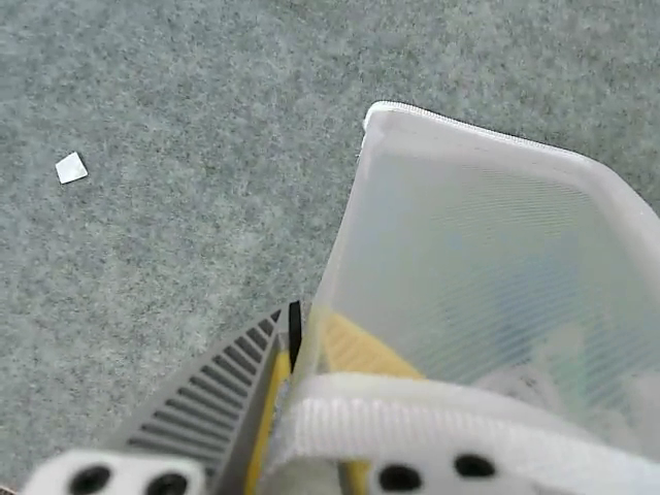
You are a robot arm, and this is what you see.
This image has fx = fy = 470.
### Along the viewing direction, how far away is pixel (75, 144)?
about 22.8 centimeters

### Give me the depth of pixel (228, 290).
about 24.4 centimeters

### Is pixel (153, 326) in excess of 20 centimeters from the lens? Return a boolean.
true

